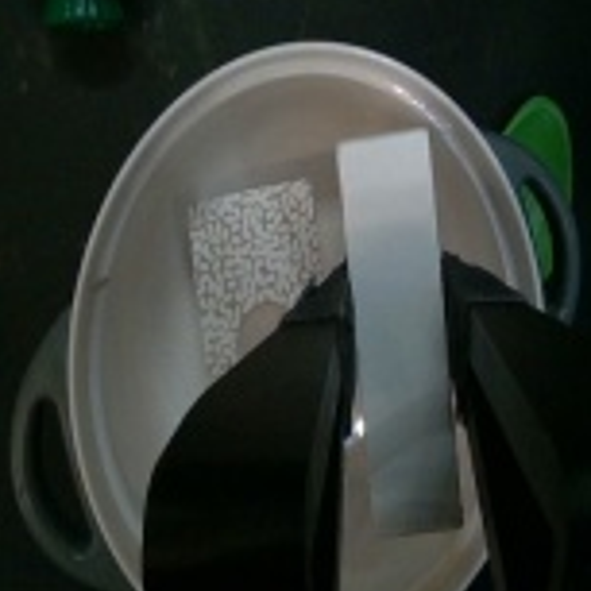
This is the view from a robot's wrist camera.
Depth to point 500,337, please. I need it in cm.
Answer: 10.0 centimetres
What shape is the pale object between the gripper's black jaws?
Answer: A long, narrow rectangle
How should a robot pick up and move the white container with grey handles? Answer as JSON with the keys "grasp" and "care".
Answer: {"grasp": "hold it by the grey handles", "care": "keep it level so nothing inside slides out"}
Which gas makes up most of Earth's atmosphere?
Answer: Nitrogen
What distance is the spot at 253,264 from the camera at, in cm?
Answer: 17.0 centimetres
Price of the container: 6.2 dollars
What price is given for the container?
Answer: 6.2 dollars
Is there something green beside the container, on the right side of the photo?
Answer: Yes, there is a green object on the right, partly behind a handle.
Which has the larger distance to the camera, point 504,469 or point 477,28?
Answer: Point 477,28
the depth at point 179,63, in cm?
Answer: 18.1 centimetres
